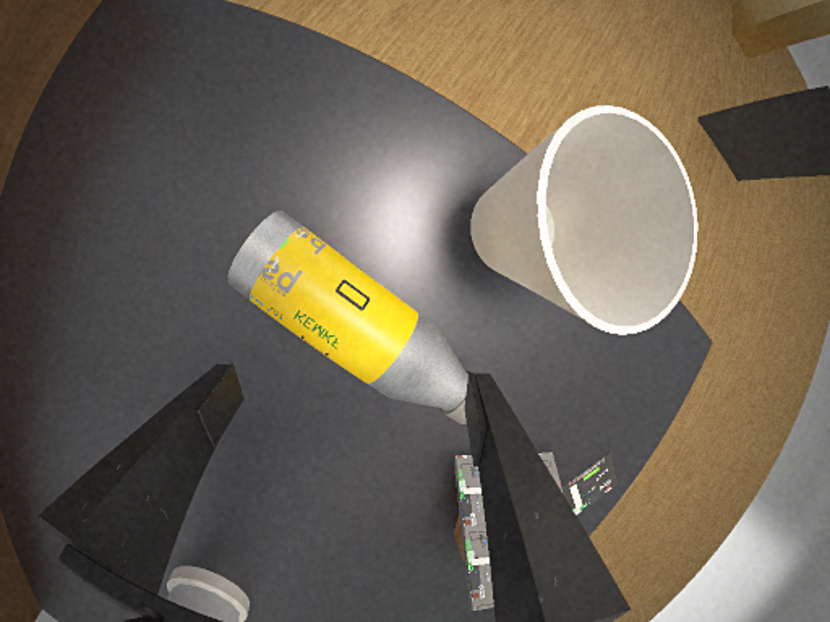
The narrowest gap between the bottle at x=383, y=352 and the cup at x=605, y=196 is 47 mm.
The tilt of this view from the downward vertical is 13 degrees.
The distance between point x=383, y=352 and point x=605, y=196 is 144 mm.
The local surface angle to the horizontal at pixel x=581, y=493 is 0 degrees.
